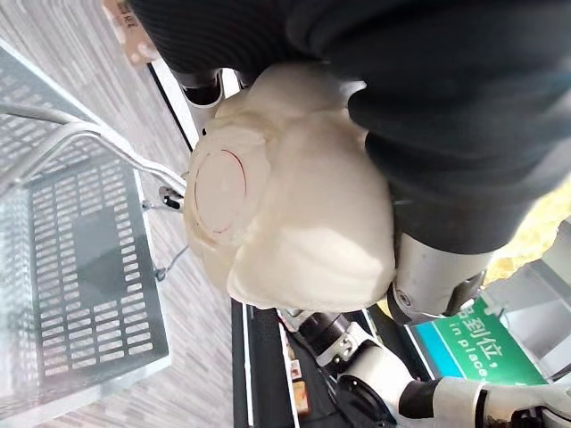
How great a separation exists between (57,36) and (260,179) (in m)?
1.493

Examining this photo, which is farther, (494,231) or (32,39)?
(32,39)

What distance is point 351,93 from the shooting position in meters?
0.068

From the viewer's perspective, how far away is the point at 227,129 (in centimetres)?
7.5

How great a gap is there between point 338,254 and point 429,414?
0.883ft

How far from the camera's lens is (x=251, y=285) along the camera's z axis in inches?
3.12

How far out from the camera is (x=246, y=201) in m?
0.072

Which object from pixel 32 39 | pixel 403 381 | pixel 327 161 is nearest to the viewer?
pixel 327 161

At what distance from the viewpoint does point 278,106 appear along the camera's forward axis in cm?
6.9

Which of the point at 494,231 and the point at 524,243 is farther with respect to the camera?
the point at 524,243

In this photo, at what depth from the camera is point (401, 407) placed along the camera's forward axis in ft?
0.867

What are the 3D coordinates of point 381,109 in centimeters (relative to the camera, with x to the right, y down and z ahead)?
(1.8, -2.3, 5.5)

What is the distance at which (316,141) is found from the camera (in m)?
0.066

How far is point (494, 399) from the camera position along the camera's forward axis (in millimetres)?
227

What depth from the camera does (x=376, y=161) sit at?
2.53 inches

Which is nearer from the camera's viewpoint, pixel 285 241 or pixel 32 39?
pixel 285 241

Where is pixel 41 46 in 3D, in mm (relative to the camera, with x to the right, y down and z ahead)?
(-908, -633, 951)

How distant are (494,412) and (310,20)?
307 mm

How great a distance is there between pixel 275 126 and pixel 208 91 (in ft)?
0.157

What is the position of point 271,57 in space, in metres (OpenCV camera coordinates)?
(-0.006, -0.044, 0.072)

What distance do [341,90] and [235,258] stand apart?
0.174 ft

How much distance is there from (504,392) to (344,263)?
26.5 centimetres

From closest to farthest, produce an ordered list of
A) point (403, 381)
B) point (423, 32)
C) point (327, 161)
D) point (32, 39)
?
point (423, 32), point (327, 161), point (403, 381), point (32, 39)
